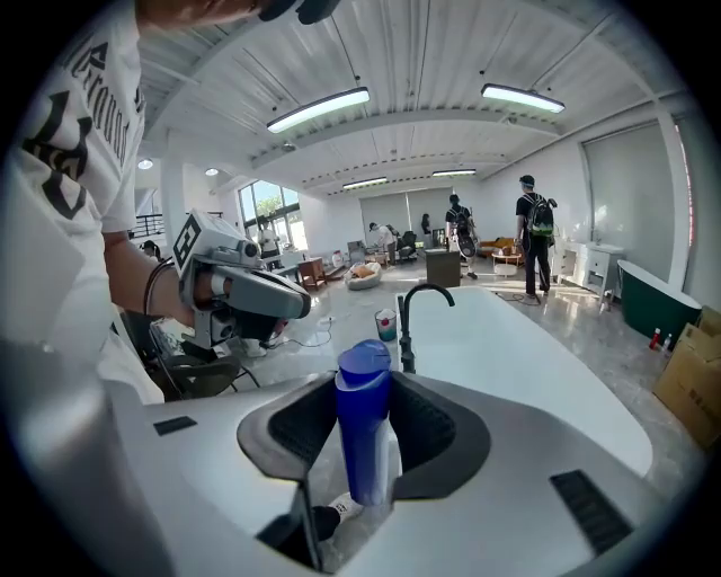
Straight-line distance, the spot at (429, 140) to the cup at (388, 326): 3.67 metres.
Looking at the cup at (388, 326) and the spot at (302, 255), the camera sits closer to the cup at (388, 326).
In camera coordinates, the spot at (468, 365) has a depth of 1.06 metres.
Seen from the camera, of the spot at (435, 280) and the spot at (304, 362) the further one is the spot at (435, 280).
